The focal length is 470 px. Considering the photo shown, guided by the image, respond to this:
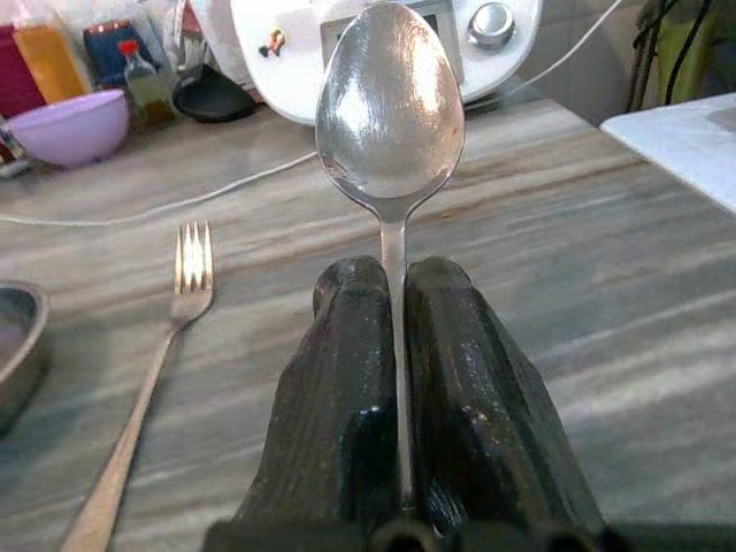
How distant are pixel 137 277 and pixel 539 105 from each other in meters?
0.35

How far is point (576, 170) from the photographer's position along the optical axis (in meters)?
0.28

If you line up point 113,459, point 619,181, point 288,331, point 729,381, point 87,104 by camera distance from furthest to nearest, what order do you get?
point 87,104 > point 619,181 > point 288,331 > point 113,459 > point 729,381

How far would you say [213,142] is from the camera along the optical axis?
52.8 cm

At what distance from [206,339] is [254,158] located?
0.27 meters

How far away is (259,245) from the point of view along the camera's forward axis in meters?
0.28

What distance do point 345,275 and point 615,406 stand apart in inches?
3.90

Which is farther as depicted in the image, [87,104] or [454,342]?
[87,104]

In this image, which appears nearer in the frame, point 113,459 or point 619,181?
point 113,459

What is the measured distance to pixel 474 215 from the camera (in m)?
0.26

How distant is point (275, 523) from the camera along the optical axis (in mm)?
51

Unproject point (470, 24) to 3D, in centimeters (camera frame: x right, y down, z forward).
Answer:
(8.7, -20.5, 39.1)

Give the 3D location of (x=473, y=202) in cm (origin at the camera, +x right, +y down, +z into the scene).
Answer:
(6.3, -3.9, 27.5)

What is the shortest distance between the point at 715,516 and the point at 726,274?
106 millimetres

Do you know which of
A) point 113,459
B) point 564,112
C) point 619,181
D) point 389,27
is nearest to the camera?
point 389,27

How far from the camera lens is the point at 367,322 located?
2.87 inches

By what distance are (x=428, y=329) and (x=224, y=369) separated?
0.14m

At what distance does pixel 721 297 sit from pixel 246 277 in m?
0.21

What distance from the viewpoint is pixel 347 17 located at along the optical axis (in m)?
0.42

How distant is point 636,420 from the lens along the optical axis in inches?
5.42

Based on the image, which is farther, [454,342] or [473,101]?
[473,101]

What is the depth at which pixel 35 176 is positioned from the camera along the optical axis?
0.56m

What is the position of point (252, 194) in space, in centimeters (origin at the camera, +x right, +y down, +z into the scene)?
(-8.9, -5.7, 36.1)
